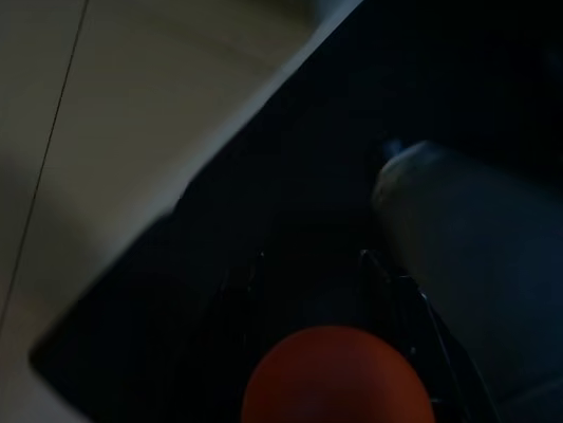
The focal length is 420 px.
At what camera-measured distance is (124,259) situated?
0.60 m

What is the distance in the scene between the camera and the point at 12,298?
2.183ft

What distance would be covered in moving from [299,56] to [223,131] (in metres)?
0.13

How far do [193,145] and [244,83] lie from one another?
0.339 ft

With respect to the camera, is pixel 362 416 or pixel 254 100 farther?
pixel 254 100

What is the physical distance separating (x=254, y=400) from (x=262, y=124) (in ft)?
1.60

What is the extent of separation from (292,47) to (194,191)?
0.723 ft

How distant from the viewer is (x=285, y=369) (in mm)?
68

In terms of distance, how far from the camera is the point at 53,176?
0.59 m

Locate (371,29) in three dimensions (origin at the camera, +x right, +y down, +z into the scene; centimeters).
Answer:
(10.3, -21.0, 48.8)

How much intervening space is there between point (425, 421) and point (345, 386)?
0.51 inches

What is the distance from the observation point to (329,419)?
6.1cm

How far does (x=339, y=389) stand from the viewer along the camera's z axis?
6.3cm

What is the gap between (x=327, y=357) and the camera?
2.65 inches

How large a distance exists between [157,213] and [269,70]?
0.789 ft

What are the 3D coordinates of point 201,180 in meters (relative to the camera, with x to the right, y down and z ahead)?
(-0.105, -0.041, 0.559)

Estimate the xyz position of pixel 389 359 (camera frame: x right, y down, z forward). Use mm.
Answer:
(17, 23, 67)

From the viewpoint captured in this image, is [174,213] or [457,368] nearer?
[457,368]

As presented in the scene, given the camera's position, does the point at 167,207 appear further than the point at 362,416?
Yes

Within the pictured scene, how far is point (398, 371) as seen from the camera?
6.6 cm

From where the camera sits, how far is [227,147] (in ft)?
1.79
